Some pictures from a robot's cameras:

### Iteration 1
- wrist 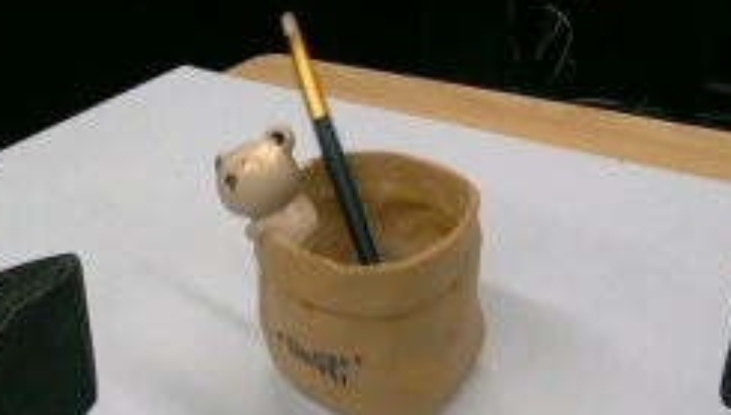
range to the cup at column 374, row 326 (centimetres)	20.0
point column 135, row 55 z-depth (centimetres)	102.2
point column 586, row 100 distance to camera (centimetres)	191.7
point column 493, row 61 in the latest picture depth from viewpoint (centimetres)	159.6

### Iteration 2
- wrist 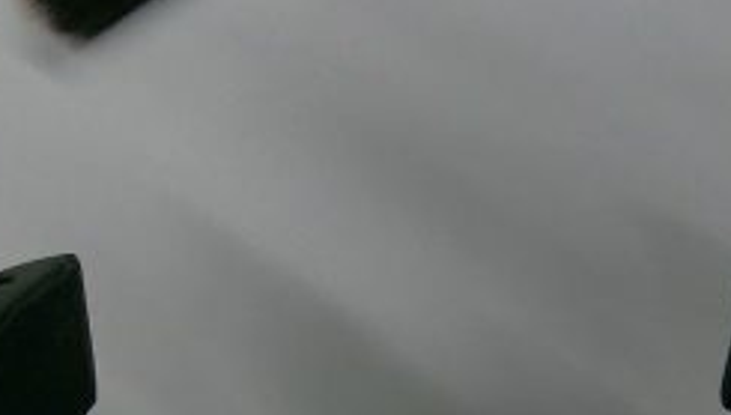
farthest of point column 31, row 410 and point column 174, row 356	point column 174, row 356

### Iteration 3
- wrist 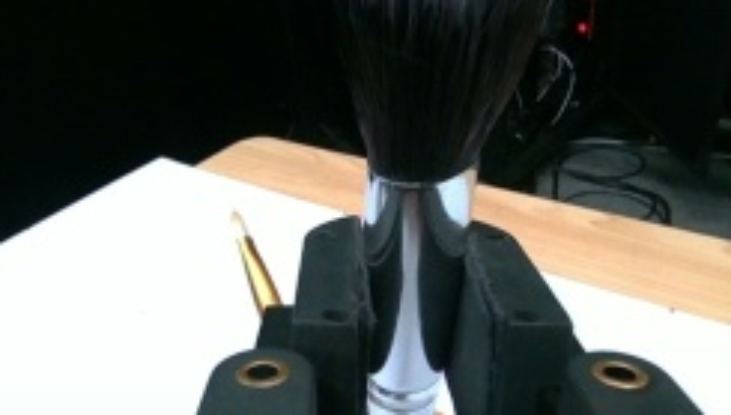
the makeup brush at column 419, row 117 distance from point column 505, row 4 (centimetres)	1.6
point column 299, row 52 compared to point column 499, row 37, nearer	point column 499, row 37
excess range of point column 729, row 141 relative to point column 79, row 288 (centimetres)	145.1

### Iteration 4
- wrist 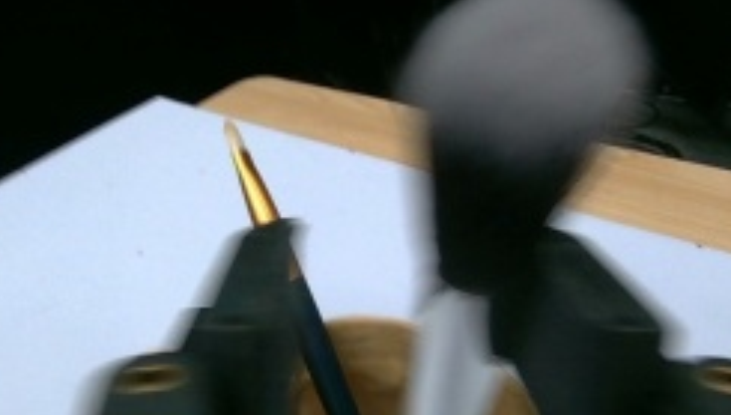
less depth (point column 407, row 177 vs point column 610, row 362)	point column 610, row 362

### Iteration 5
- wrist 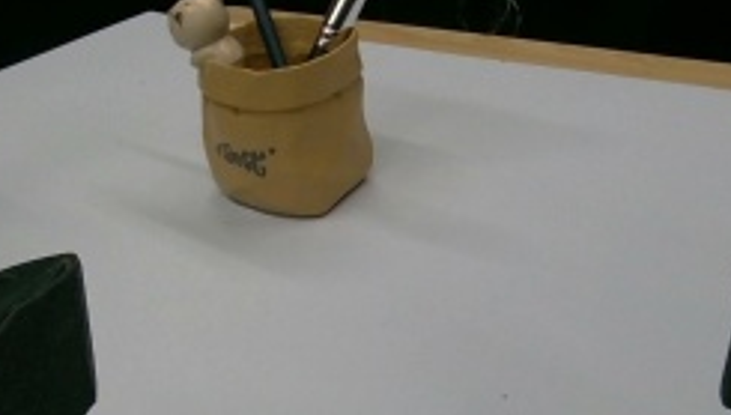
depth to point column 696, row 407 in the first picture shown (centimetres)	22.4
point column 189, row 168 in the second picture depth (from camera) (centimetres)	14.3
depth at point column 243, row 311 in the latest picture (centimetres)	26.2
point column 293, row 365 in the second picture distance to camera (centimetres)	13.1
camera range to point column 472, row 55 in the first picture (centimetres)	153.3
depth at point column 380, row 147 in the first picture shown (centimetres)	42.0
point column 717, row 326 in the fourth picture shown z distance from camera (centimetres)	24.6
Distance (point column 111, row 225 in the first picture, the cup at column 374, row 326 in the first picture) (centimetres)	23.5
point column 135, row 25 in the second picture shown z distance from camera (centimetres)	15.2
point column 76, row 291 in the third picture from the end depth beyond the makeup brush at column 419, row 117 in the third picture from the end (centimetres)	30.3
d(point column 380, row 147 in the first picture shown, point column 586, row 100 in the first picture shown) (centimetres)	164.6
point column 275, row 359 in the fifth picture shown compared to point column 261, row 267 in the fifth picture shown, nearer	point column 275, row 359 in the fifth picture shown
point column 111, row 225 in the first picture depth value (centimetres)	37.8
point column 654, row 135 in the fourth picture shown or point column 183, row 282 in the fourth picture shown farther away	point column 654, row 135 in the fourth picture shown
